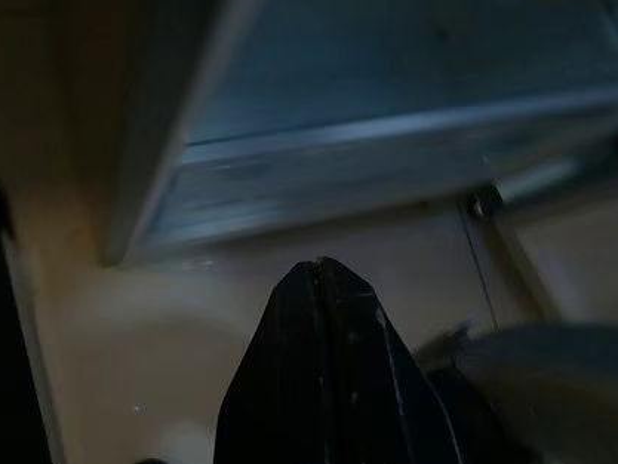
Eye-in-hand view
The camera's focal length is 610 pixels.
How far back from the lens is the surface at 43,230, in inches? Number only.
28.6
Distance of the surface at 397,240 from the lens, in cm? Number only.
89.0
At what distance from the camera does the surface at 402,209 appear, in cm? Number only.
90.5
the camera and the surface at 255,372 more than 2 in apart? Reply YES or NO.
YES
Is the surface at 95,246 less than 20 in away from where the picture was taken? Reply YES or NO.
NO
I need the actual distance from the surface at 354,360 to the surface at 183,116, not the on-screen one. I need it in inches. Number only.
10.9
